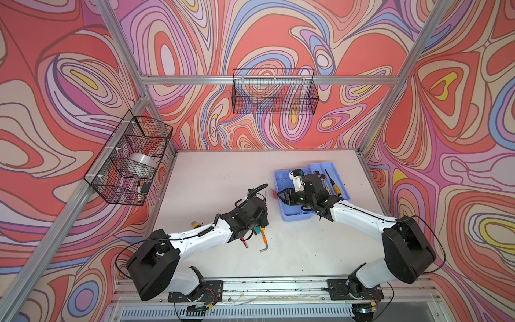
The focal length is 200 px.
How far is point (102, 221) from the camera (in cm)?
70.6
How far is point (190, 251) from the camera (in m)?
0.477
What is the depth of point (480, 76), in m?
0.598
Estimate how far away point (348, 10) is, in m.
0.759
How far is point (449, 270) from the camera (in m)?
0.698
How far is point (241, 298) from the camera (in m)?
0.741
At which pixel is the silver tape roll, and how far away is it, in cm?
(142, 157), 75.5 cm
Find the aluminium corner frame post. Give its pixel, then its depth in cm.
(439, 10), 72.1 cm
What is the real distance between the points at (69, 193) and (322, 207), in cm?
78.0
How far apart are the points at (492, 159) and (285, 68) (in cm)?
78.7
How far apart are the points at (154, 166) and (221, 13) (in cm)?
63.9
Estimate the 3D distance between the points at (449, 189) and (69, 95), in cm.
126.9
